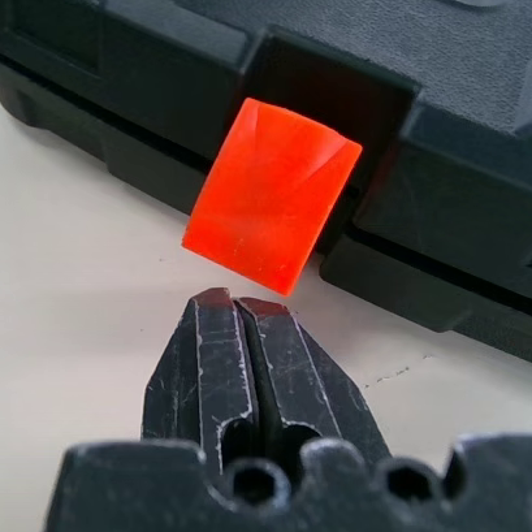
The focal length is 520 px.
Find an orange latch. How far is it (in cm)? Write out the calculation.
Position in the image: (272, 195)
Edge pixels: (233, 270), (306, 118)
Size in the image = √((306 − 233)² + (270 − 118)²) = 169 px
Physical size ≈ 3.4 cm
Depth = focal length × physical size ÷ size in the image = 520 × 3.4 ÷ 169 = 10.5 cm
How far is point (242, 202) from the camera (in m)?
0.108
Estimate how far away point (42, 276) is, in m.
0.147
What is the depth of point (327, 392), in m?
0.066
